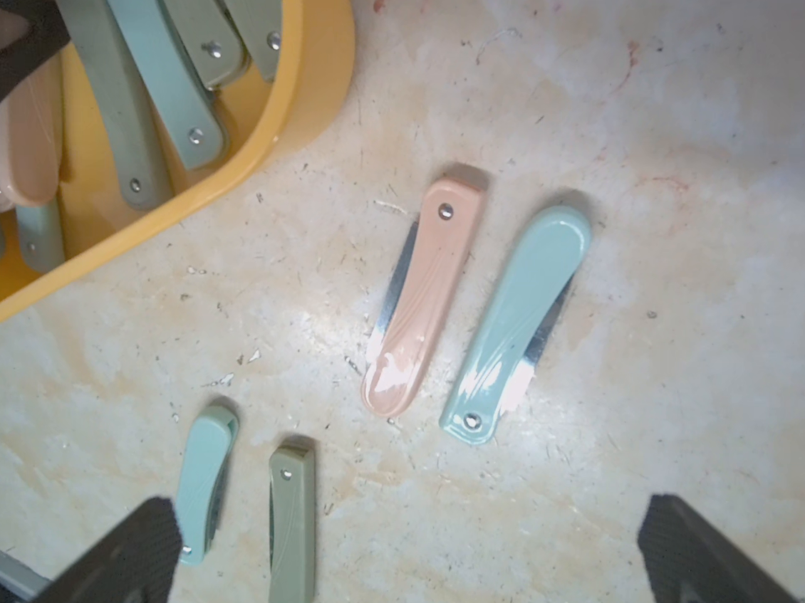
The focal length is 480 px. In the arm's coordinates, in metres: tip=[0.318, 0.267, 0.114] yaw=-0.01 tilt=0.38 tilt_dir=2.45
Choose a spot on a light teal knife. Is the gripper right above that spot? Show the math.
Light teal knife: pixel (526, 301)
Spot straight below the gripper: (489, 320)
Error right in the picture ~ 0.013 m
Error up in the picture ~ 0.008 m
Picture right, in the arm's axes = (cos(yaw), sin(yaw)) = (cos(-0.01), sin(-0.01)) = (1.000, -0.010)
Picture up, in the arm's axes = (-sin(yaw), cos(yaw)) = (0.010, 1.000)
Move = error right * picture right + error up * picture up = 0.013 * (1.000, -0.010) + 0.008 * (0.010, 1.000) = (0.013, 0.008) m
Target = tip + move = (0.318, 0.267) + (0.013, 0.008) = (0.331, 0.275) m
Length of the move = sqrt(0.013**2 + 0.008**2) = 0.015 m
Lined up (within 0.02 m)? 0.015 < 0.02, so yes
